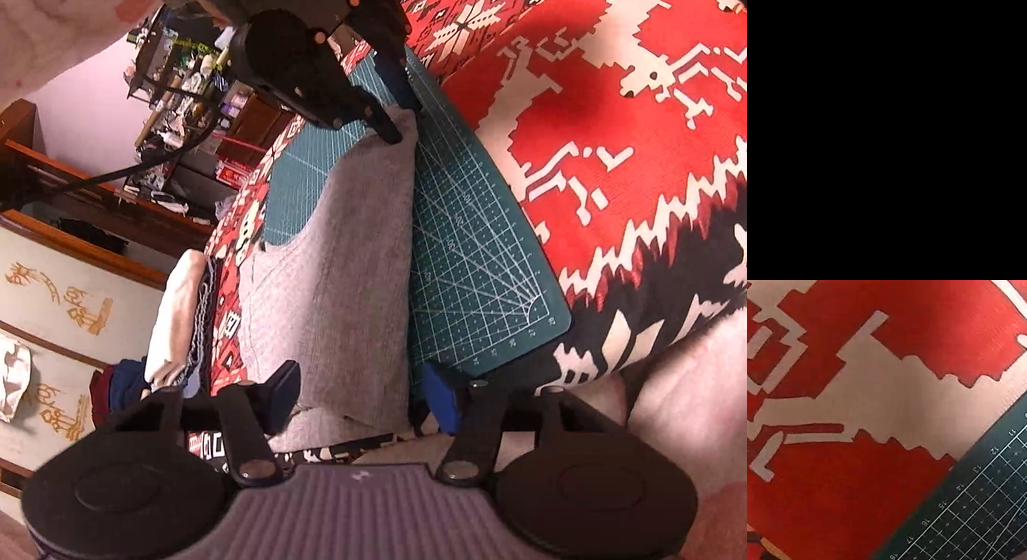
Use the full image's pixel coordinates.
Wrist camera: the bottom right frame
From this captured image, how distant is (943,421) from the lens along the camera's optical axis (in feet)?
0.512

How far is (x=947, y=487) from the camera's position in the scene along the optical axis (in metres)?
0.156

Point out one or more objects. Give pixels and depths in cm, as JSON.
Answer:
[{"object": "red blanket", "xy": [793, 316], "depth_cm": 15.4}]

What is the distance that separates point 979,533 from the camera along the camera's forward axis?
0.518 ft

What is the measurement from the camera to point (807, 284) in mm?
152

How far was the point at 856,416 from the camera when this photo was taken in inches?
6.16

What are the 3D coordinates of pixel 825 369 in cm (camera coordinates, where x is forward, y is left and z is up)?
(15.5, 2.5, 2.1)

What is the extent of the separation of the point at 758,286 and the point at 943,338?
8.1 cm

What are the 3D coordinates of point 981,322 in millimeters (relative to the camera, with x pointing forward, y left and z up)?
(152, -36, 41)

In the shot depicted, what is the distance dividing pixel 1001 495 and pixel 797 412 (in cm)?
9.1

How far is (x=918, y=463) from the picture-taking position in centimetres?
15.8

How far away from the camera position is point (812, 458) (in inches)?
6.25

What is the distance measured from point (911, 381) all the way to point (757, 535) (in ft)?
0.308

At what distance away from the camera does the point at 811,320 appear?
0.504 feet
